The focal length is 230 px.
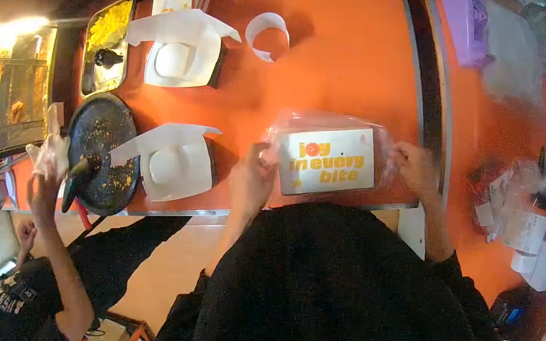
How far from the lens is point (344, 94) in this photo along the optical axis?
488 millimetres

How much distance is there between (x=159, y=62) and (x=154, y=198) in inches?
13.43

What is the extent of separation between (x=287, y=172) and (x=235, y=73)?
282 millimetres

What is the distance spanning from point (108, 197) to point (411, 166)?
2.447 feet

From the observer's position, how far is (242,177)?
35.7 cm

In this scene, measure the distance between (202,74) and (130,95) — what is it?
22.2 centimetres

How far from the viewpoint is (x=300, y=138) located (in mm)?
399

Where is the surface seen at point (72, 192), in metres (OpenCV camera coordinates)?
(-0.684, 0.047, 0.576)

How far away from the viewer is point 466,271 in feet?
0.885

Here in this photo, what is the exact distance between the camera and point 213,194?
1.836 ft

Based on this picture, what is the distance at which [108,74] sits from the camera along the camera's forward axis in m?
0.547

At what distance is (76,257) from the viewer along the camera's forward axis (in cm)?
63.8

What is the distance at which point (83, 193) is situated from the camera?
0.575m

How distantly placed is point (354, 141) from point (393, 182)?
0.111m

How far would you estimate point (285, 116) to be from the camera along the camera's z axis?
442mm

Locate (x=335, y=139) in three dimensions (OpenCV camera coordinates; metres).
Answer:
(0.107, -0.055, 0.393)

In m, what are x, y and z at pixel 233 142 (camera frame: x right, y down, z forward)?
(-0.092, -0.066, 0.536)
